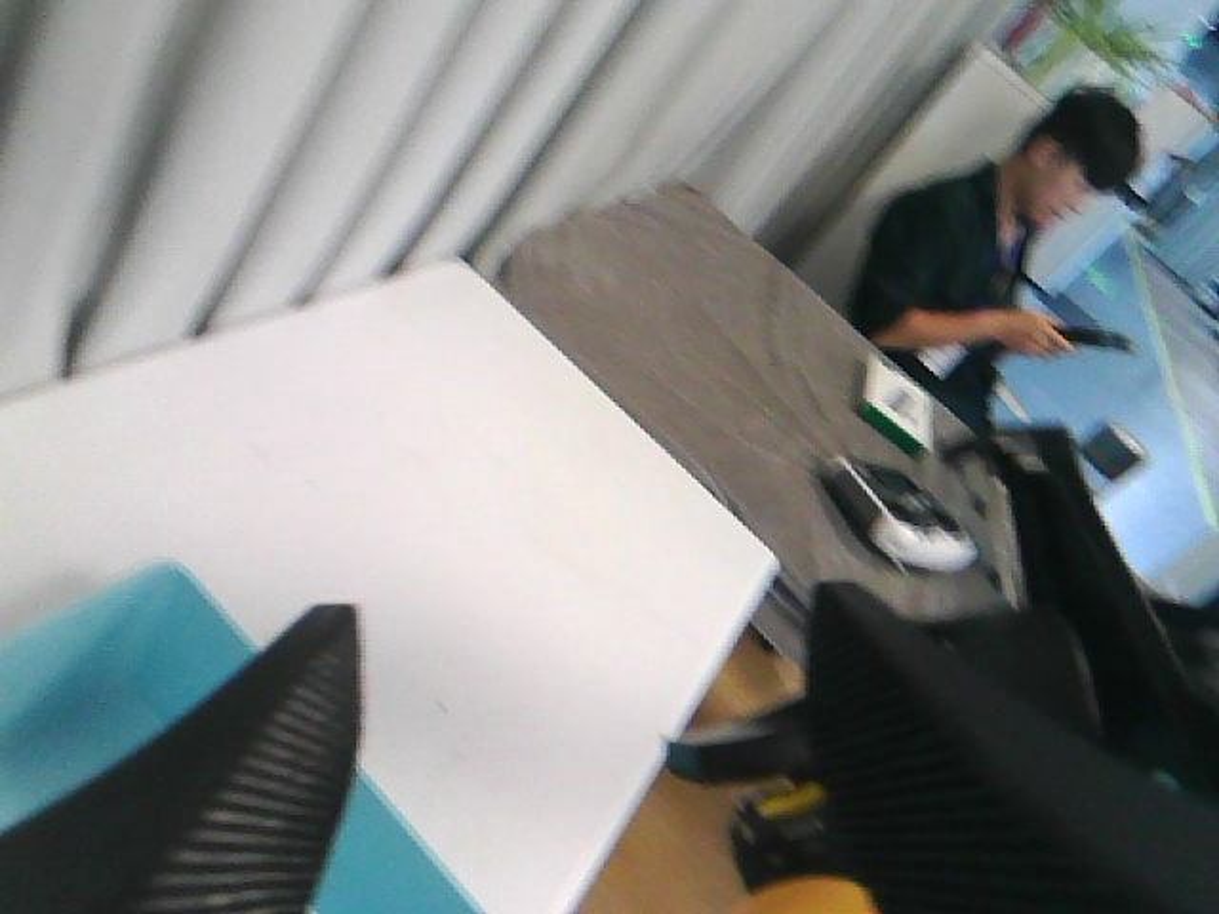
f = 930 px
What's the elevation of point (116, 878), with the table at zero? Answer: 463 millimeters
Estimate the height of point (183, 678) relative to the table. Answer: 47 millimeters
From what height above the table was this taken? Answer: 535 millimeters
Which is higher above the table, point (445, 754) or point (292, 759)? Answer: Point (292, 759)
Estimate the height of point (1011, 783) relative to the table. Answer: 496 millimeters
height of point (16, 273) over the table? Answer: 131 millimeters
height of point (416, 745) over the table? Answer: 0 millimeters
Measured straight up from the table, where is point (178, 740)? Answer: 454 millimeters
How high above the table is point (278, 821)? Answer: 452 millimeters
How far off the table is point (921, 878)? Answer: 480 millimeters
